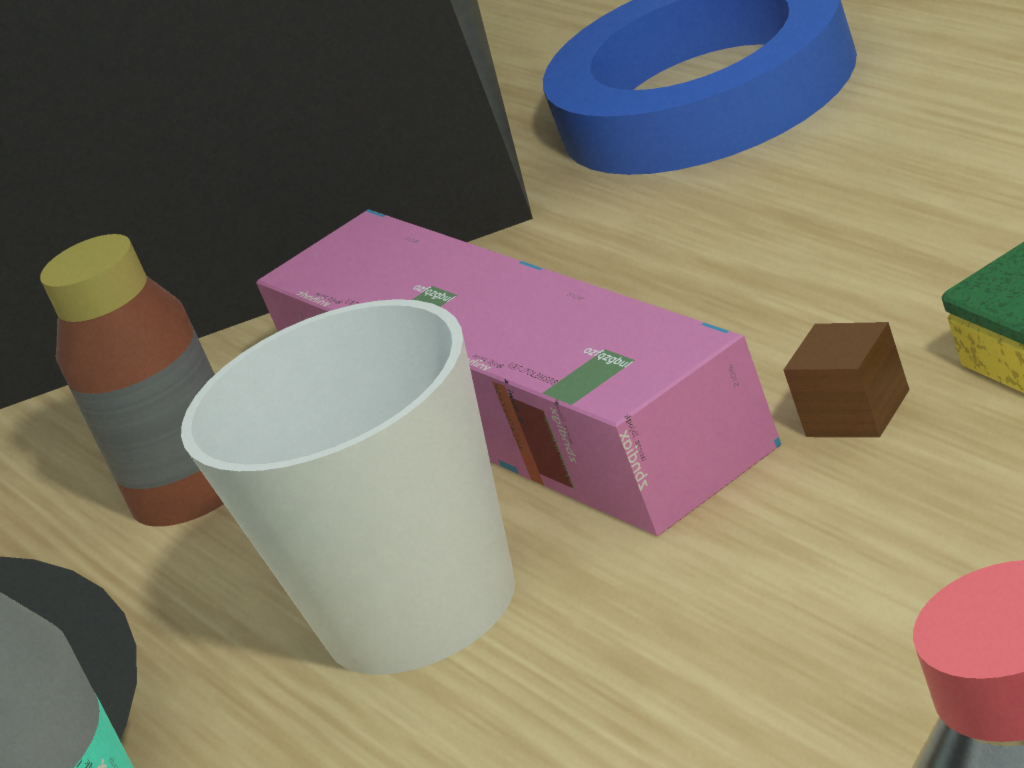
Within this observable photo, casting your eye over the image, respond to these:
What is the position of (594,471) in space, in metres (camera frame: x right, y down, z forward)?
(0.023, 0.025, 0.772)

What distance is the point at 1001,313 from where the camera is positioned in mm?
753

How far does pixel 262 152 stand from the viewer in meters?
0.943

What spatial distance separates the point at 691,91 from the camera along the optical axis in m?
0.952

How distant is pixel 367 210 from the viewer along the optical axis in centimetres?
92.0

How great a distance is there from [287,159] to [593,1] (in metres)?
0.222

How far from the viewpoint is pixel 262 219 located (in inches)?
37.57

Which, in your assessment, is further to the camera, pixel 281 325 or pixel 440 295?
pixel 281 325

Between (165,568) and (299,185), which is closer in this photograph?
(165,568)

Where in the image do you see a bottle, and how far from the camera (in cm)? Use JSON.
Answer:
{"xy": [131, 375], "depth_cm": 83.6}

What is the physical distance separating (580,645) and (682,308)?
0.173 meters

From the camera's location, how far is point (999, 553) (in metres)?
0.703

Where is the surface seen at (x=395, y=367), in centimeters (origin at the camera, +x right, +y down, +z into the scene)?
(-3.3, -0.5, 77.0)

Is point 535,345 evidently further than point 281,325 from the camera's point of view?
No

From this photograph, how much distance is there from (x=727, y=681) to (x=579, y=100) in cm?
33.5

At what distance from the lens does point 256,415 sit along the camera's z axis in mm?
767

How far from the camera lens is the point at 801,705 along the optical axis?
677 millimetres

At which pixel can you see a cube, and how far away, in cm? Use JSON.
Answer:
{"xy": [847, 379], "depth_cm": 76.1}

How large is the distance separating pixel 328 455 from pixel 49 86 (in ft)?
0.908
